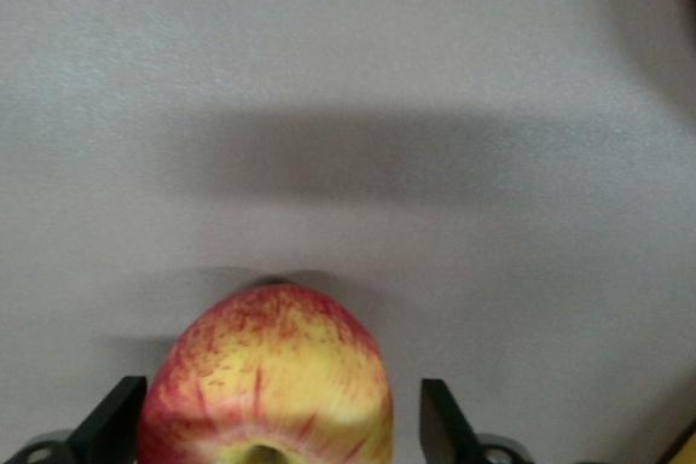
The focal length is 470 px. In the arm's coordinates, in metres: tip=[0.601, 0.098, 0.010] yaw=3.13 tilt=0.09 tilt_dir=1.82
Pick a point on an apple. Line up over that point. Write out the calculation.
Apple: pixel (267, 412)
Where the gripper would land: (283, 404)
Error right in the image ≈ -0.001 m
Error up in the image ≈ 0.027 m
Image right, in the arm's axes = (cos(yaw), sin(yaw)) = (cos(3.13), sin(3.13)) = (-1.000, 0.012)
Image up, in the arm's axes = (-sin(yaw), cos(yaw)) = (-0.012, -1.000)
Move = error right · image right + error up · image up = -0.001 · (-1.000, 0.012) + 0.027 · (-0.012, -1.000) = (0.001, -0.027) m
Goal = tip + move = (0.601, 0.098) + (0.001, -0.027) = (0.602, 0.071) m
Distance to move = √(0.001² + (-0.027)²) = 0.027 m
Lined up already (within 0.02 m)? 0.027 ≥ 0.02, so no
